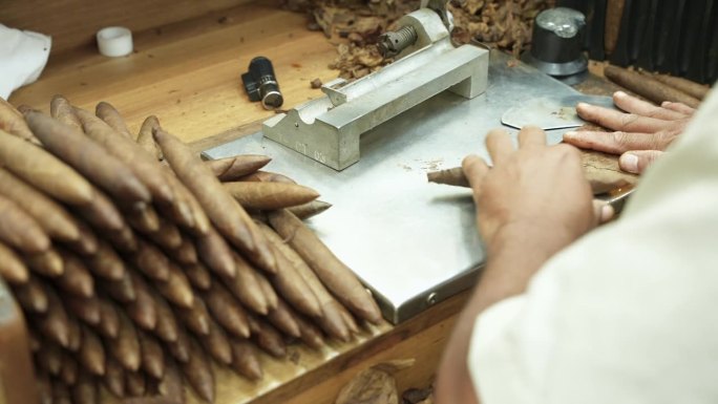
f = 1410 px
> Does the hand-rolled cigar @ (215, 199) stretch wider than 9.9 millimetres?
yes
> Depth estimate for the metal bracket, please. (Unit: mm) A rough figure will do. Just the number.
1405
> Roughly how far is the hand-rolled cigar @ (215, 199) from the rolled cigar @ (88, 158) in the actual scene (mm)? A rough figure will do. Just the number.
125
